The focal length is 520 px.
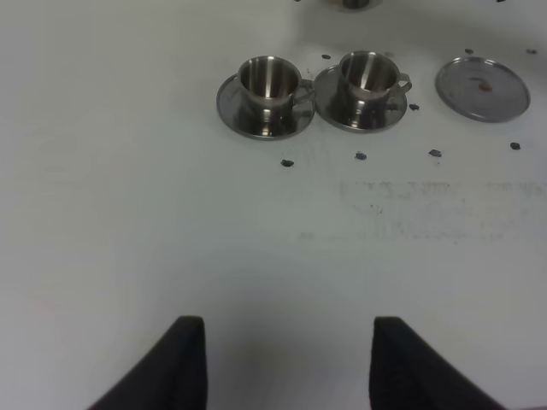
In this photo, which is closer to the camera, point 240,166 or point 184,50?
point 240,166

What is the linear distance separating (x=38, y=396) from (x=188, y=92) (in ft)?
0.92

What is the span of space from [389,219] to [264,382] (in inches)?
6.28

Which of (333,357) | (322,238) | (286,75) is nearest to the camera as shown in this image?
(333,357)

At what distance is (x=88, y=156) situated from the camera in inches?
16.35

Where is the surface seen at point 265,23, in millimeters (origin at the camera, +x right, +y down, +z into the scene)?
(-13, -192, 542)

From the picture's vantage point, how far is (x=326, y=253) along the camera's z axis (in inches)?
14.85

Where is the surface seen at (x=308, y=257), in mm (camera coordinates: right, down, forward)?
(22, 36, 373)

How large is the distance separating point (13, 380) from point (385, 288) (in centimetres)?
24.0

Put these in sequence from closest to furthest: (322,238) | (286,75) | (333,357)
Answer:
(333,357)
(322,238)
(286,75)

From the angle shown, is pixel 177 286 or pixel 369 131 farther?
pixel 369 131

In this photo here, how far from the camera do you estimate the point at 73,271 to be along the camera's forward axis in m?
0.35

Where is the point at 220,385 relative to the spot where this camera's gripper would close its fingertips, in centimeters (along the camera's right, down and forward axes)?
(-3.8, 7.6, 18.8)

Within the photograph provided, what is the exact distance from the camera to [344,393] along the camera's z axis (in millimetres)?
316

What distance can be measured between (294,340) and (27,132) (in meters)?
0.28

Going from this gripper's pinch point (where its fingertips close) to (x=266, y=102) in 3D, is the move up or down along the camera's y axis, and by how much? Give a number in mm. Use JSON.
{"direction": "up", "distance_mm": 117}

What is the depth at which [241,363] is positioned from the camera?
0.32m

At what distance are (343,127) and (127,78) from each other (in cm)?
20.1

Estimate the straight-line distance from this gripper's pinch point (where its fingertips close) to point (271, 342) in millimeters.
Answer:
215

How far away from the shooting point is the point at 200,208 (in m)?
0.39

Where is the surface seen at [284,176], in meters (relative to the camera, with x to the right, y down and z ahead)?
(0.005, -0.026, 0.419)

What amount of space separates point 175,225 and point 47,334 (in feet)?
0.36

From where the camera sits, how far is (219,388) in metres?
0.31

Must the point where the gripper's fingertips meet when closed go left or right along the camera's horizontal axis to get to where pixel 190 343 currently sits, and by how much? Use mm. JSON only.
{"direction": "left", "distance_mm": 21}

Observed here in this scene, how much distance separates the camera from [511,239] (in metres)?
0.40

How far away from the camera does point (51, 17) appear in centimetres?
51.9

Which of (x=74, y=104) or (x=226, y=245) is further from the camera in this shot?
(x=74, y=104)
